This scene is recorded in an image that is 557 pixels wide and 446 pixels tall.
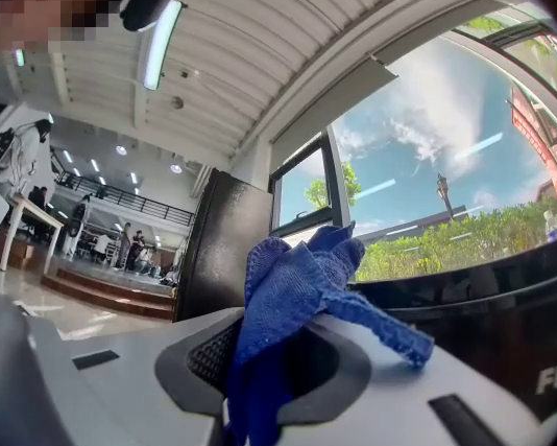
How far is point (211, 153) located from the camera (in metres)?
2.83

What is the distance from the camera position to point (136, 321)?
94.5 centimetres

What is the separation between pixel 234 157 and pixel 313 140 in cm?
183.2

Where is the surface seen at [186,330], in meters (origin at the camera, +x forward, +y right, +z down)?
(0.061, -0.045, 0.054)

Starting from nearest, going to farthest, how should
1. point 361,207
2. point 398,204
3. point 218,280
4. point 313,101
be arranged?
point 218,280 < point 398,204 < point 361,207 < point 313,101

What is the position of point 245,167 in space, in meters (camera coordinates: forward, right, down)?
(2.250, -0.482, -0.830)

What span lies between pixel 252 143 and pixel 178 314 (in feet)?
8.14

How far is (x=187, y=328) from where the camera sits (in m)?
0.06

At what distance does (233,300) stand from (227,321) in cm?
69.7

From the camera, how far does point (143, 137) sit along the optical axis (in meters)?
2.09

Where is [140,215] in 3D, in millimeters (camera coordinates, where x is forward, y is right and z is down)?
(5404, -5984, -375)

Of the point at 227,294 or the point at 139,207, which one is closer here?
the point at 227,294

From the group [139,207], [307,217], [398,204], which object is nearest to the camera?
[398,204]

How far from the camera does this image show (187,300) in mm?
555

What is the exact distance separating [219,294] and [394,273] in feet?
2.91

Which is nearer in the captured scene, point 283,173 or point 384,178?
point 384,178

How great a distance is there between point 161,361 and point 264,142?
2544mm

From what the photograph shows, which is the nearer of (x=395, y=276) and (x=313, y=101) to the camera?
(x=395, y=276)

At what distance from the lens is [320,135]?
4.831 feet

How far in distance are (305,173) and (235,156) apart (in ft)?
5.77

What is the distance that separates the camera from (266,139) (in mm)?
2283

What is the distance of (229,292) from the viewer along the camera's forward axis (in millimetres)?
676

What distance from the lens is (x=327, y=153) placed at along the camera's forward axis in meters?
1.33
